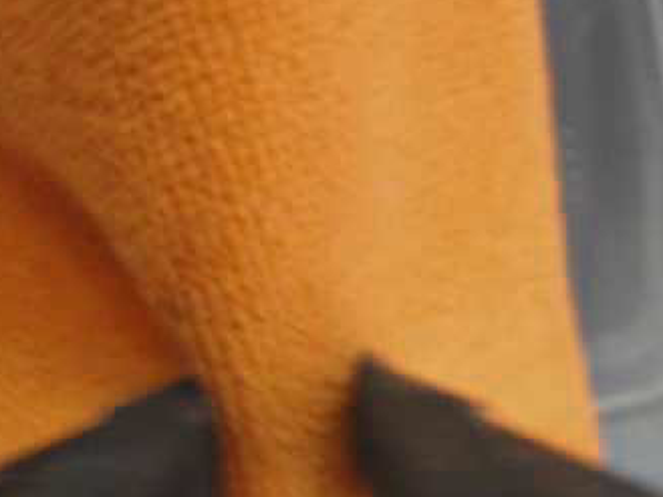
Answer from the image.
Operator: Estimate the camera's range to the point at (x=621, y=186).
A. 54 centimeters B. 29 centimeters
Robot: B
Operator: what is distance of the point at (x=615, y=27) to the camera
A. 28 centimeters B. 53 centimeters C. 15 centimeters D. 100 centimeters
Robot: A
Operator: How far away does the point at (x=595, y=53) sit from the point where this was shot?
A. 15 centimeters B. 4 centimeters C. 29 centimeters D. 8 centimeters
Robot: C
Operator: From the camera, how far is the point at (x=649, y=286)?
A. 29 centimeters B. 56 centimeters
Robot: A
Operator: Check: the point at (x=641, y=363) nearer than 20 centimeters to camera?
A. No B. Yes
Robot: A
